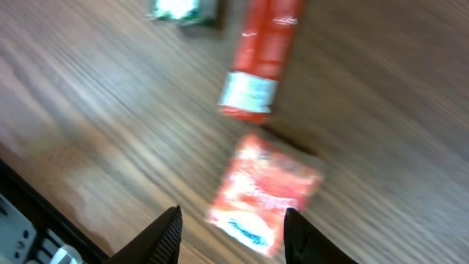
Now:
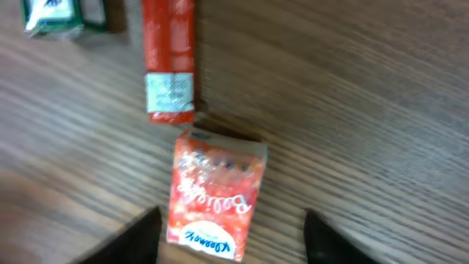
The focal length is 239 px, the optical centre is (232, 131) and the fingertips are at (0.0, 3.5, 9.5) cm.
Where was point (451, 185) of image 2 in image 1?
out of view
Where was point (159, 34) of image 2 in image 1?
[255, 42]
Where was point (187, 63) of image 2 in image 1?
[275, 72]
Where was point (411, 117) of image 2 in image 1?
out of view
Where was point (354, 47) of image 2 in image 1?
[434, 96]
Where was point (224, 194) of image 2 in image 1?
[276, 194]
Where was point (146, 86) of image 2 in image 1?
[228, 82]
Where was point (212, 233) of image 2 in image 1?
[254, 225]
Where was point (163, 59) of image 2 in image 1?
[252, 63]
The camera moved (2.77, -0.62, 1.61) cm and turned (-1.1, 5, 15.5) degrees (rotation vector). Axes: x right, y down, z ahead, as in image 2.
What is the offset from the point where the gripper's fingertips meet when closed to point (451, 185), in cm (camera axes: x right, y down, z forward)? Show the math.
In image 1: out of view, so can't triangulate
Estimated depth: about 14.5 cm
Right of the camera: about 13.5 cm
Down from the camera: about 3.3 cm
From the fingertips = (right, down, depth) - fingertips = (13.5, 3.3, 14.5) - (0.0, 3.5, 9.5) = (13.5, -0.2, 5.0) cm
Would the fingertips close on that exact spot? no
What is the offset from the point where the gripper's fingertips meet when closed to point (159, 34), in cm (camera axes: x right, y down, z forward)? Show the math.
In image 1: (255, 42)
Lens distortion: small
Without the rotation = (255, 42) rotated by (1.1, -5, -15.5) degrees = (209, 37)
Disparity in x = 209 - 159 = 50 px
Pixels from centre = 209 - 232 = -23 px
Depth = (focal length * move right - pixels from centre * move ahead) / disparity = (239 * 2.77 - (-23) * 1.61) / 50 = (662.03 - (-37.03)) / 50 = 699.06 / 50 = 14.0 cm
Right of the camera = (x - centre x) * depth / focal length = (159 - 232) * 14.0 / 239 = -4.3 cm
Down from the camera = (y - centre y) * depth / focal length = (34 - 131) * 14.0 / 239 = -5.7 cm
From the fingertips = (right, down, depth) - fingertips = (-4.3, -5.7, 14.0) - (0.0, 3.5, 9.5) = (-4.3, -9.2, 4.5) cm
Would the fingertips close on that exact spot? no
